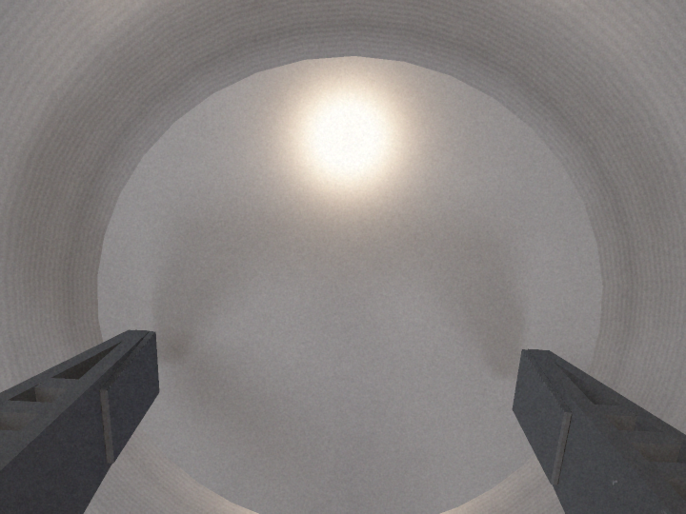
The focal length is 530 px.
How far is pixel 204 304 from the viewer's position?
125 millimetres

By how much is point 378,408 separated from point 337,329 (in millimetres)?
23

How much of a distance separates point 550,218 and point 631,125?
24 millimetres

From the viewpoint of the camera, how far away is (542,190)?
11.7 centimetres

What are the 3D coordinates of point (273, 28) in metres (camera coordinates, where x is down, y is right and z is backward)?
(-0.046, -0.014, -0.106)

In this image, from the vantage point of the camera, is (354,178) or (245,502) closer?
(354,178)

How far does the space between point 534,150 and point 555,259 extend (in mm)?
26

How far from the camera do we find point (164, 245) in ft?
0.40

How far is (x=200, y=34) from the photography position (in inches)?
4.14

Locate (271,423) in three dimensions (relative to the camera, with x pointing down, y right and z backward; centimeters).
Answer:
(4.2, -1.8, -13.3)

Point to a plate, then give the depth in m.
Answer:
[344, 234], 0.120 m

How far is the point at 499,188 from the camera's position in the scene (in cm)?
11.7

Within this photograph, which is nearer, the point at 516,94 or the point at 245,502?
the point at 516,94

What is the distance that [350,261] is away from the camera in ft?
0.40

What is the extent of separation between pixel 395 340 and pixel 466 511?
52 millimetres

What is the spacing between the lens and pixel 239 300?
0.408ft

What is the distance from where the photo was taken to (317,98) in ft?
0.37
